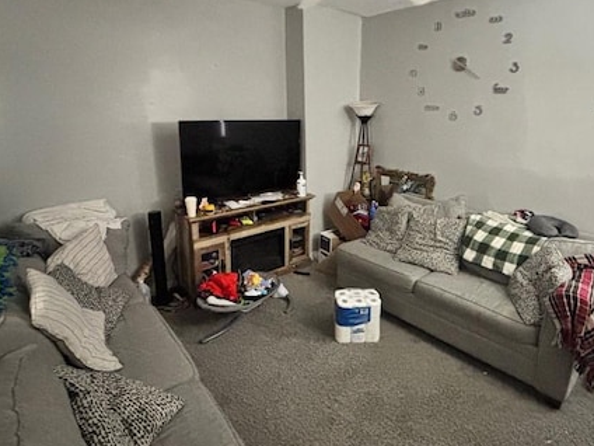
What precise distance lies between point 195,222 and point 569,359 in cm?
246

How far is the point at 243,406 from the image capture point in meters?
2.01

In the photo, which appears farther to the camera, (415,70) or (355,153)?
(355,153)

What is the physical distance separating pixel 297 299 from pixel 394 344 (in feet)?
2.90

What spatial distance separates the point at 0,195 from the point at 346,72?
2.89 meters

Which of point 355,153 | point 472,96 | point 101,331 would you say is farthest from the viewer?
point 355,153

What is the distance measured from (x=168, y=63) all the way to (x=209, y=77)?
1.09ft

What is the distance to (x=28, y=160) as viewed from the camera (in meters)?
2.53

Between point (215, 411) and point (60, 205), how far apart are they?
6.34 feet

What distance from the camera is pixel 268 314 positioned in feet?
9.18

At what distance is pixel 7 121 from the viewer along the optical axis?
242cm

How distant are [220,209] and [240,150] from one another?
50 centimetres

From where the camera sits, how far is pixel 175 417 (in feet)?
4.75

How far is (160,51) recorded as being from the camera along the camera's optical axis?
9.05 ft

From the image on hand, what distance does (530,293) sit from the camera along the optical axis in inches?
77.6

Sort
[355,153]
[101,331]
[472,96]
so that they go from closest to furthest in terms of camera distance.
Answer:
[101,331] < [472,96] < [355,153]

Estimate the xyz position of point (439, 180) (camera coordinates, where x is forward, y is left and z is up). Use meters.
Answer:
(3.12, -1.29, 0.40)

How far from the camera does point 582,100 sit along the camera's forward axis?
7.01 ft

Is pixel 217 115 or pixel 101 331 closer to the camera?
pixel 101 331

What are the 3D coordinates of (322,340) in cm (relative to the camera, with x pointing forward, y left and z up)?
(249, -19, -76)

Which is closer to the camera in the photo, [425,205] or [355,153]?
[425,205]

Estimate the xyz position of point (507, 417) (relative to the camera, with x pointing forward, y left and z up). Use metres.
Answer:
(1.83, -1.07, -0.96)

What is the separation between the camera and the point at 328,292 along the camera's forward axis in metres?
3.12
